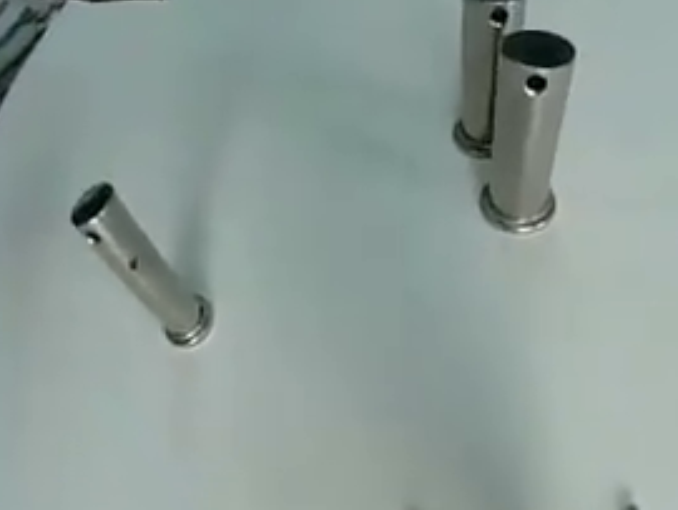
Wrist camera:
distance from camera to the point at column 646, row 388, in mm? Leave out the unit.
130

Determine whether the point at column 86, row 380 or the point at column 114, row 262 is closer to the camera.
point at column 114, row 262

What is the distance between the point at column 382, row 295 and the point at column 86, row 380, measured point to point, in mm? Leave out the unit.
114

